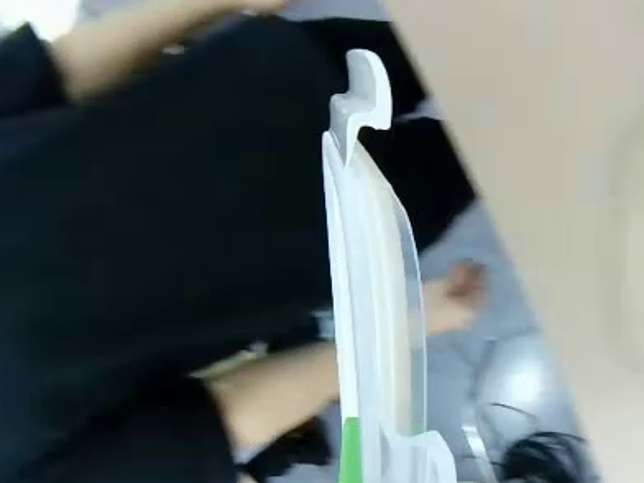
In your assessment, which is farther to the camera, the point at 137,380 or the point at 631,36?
the point at 137,380

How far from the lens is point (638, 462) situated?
487 mm

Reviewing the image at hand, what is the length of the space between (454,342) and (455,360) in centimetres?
7.4

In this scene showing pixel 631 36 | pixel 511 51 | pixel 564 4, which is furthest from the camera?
pixel 511 51

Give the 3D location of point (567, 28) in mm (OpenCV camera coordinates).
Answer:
(177, -160, 395)

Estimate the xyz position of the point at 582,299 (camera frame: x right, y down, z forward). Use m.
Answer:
(0.224, 0.048, 0.478)

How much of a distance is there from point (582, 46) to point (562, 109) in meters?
0.054

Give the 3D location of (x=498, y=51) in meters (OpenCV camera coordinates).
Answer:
(0.139, -0.155, 0.449)

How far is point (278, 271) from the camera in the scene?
571 mm

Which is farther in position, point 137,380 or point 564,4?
point 137,380

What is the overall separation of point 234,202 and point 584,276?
31.8 cm

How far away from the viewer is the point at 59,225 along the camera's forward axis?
474mm

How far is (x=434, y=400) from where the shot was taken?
2.075m

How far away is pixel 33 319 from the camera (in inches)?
17.86

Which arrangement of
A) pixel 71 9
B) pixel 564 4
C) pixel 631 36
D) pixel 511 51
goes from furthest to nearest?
pixel 71 9 → pixel 511 51 → pixel 564 4 → pixel 631 36

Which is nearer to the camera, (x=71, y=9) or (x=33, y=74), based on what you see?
(x=33, y=74)

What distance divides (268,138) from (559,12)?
0.296 metres

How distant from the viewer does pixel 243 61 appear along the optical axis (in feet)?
1.920

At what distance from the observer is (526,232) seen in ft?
1.634

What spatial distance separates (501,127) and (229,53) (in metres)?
0.283

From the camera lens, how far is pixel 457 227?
1728 mm

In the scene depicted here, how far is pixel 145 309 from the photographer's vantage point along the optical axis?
0.501m

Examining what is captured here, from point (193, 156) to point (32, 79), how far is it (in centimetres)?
18.4
